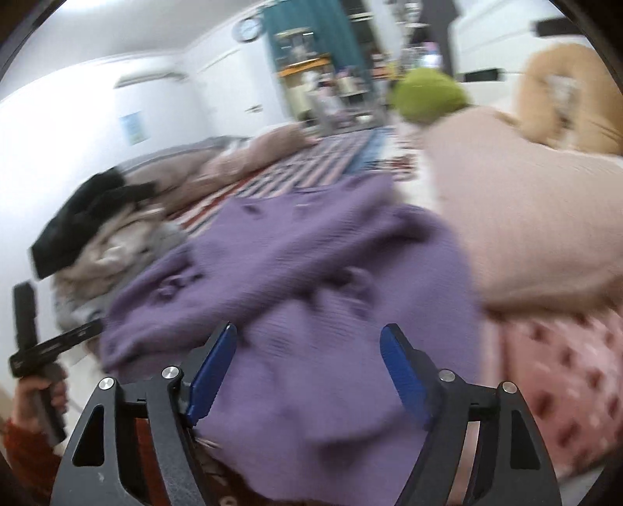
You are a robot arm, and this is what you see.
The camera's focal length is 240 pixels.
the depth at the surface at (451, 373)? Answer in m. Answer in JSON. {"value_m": 0.069}
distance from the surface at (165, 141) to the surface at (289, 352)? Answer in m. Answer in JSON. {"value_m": 3.367}
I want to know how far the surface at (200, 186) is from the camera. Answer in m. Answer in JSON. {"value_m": 0.835}
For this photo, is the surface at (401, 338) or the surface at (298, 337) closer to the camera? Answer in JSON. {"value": "surface at (401, 338)"}
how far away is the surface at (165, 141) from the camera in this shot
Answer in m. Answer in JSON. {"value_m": 2.443}
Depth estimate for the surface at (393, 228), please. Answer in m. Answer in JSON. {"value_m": 0.247}
